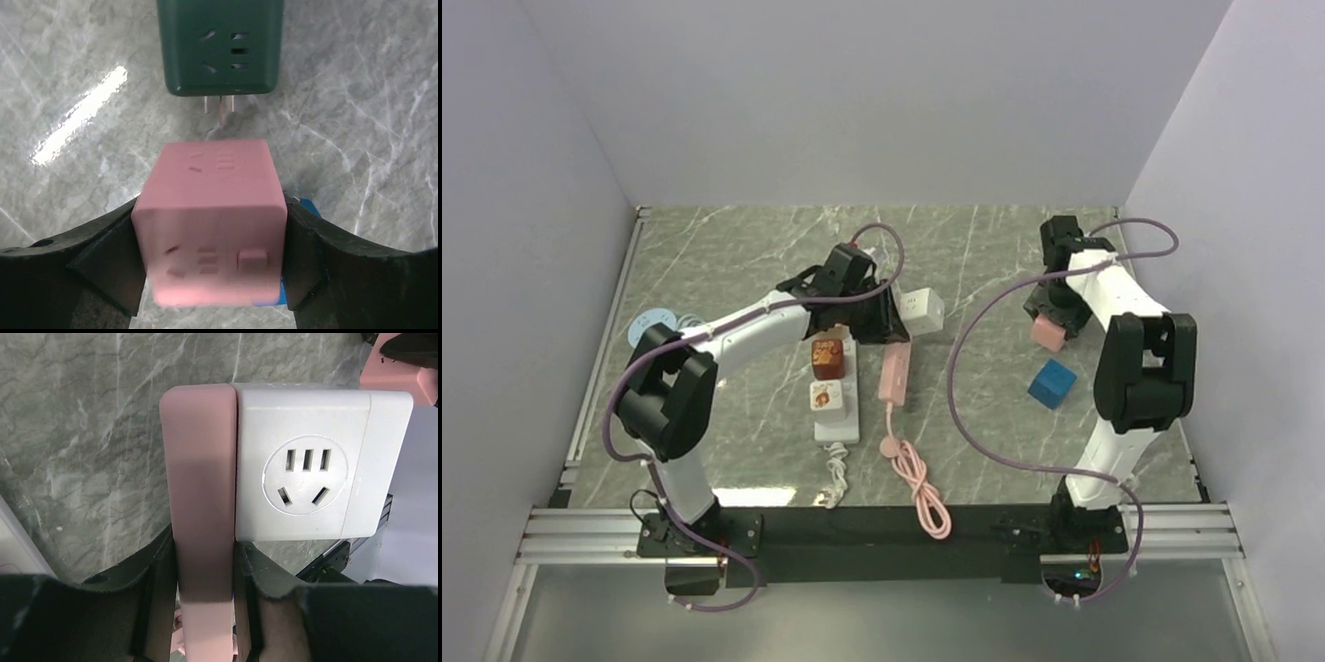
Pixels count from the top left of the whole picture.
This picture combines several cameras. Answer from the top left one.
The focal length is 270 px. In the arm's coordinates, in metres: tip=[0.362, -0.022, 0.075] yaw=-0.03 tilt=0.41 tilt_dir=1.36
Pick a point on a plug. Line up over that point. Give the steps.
Plug: pixel (208, 226)
Spot straight below the gripper: (214, 196)
Offset right in the image ≈ -0.003 m
Offset up in the image ≈ 0.016 m (as if seen from straight overhead; perspective puts the point's pixel below the landing spot)
Image right, in the arm's axes = (cos(yaw), sin(yaw)) = (cos(-0.03), sin(-0.03)) = (1.000, -0.030)
Image up, in the arm's axes = (-sin(yaw), cos(yaw)) = (0.030, 1.000)
Move = offset right * image right + offset up * image up = -0.003 * (1.000, -0.030) + 0.016 * (0.030, 1.000) = (-0.003, 0.016) m
Target = tip + move = (0.362, -0.022) + (-0.003, 0.016) = (0.359, -0.006) m
Length of the move = sqrt((-0.003)^2 + 0.016^2) = 0.016 m
Lined up to begin with (within 0.02 m)? 0.016 < 0.02, so yes
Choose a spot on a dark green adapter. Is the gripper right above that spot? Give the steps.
Dark green adapter: pixel (220, 44)
Spot straight below the gripper: (214, 196)
Offset right in the image ≈ 0.005 m
Offset up in the image ≈ 0.077 m
Image right, in the arm's axes = (cos(yaw), sin(yaw)) = (cos(-0.03), sin(-0.03)) = (1.000, -0.030)
Image up, in the arm's axes = (-sin(yaw), cos(yaw)) = (0.030, 1.000)
Move = offset right * image right + offset up * image up = 0.005 * (1.000, -0.030) + 0.077 * (0.030, 1.000) = (0.007, 0.077) m
Target = tip + move = (0.362, -0.022) + (0.007, 0.077) = (0.369, 0.055) m
Length of the move = sqrt(0.007^2 + 0.077^2) = 0.077 m
Lined up (within 0.02 m)? 0.077 >= 0.02, so no
